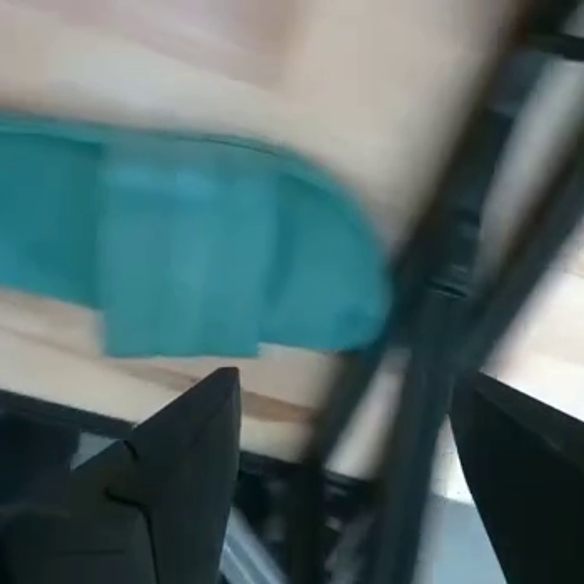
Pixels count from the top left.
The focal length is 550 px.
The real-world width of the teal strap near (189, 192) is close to 7 centimetres.
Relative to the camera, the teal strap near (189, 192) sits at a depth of 22 centimetres.
